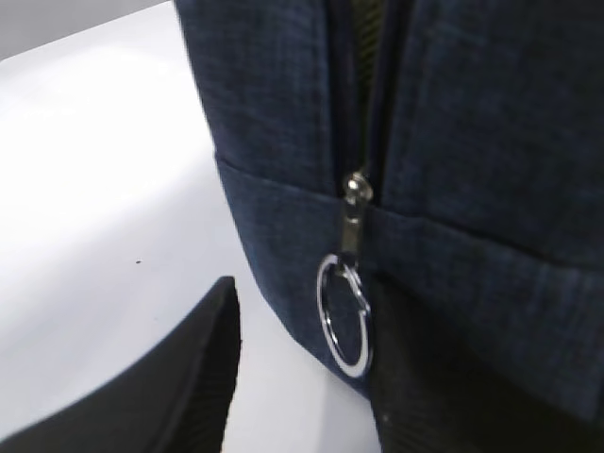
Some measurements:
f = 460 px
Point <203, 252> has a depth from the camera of 23.6 centimetres.
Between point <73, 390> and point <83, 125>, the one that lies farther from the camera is point <83, 125>.
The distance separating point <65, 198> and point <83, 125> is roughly 10.3 centimetres.
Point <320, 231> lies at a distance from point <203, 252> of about 13.5 centimetres.
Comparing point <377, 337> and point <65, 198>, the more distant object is point <65, 198>.
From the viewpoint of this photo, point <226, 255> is 23.2 centimetres away.
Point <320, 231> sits 11.5 centimetres from the camera.
